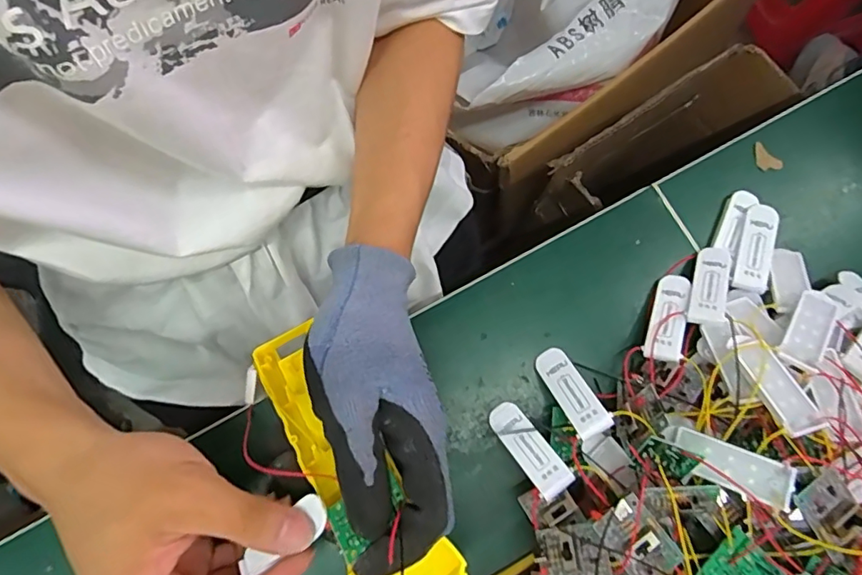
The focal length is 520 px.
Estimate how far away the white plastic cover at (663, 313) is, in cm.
31.8
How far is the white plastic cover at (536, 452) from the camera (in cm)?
29.3
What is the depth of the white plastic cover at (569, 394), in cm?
30.1
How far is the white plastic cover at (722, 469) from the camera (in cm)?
25.3
